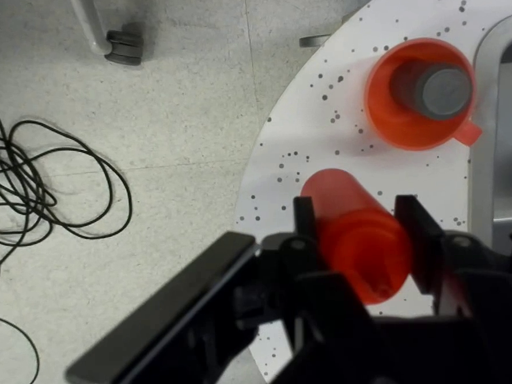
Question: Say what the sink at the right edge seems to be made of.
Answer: Metal

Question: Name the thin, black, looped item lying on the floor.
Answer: A cable

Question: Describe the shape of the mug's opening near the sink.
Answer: Round

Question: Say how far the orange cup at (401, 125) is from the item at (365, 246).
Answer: Approximately 10.6 cm.

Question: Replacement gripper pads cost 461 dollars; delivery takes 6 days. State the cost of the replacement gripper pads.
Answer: 461 dollars

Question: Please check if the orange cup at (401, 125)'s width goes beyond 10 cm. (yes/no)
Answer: no

